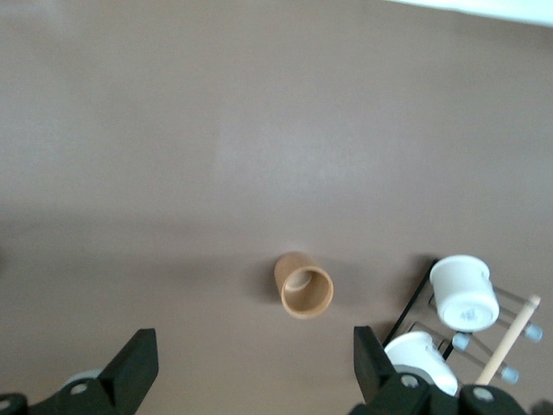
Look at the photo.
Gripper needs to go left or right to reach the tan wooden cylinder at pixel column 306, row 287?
Right

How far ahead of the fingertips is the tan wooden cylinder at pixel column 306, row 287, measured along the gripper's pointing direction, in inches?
16.6 inches

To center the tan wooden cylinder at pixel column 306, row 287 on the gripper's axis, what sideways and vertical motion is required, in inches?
Right by 2.5 inches, then down by 5.1 inches

